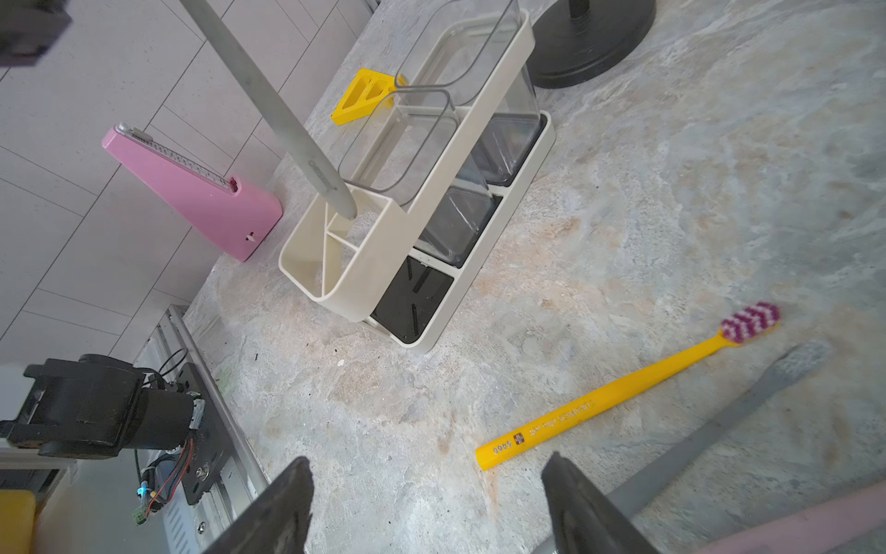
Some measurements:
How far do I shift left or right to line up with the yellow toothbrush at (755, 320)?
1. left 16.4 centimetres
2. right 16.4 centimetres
2

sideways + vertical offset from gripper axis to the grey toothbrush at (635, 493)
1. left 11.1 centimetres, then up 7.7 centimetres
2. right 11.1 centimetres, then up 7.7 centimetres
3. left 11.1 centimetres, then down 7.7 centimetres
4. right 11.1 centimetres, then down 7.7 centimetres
4

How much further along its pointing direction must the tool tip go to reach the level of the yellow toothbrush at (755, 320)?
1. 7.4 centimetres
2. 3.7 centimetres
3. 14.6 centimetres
1

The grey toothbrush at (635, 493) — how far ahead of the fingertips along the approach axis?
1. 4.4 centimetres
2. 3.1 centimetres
1

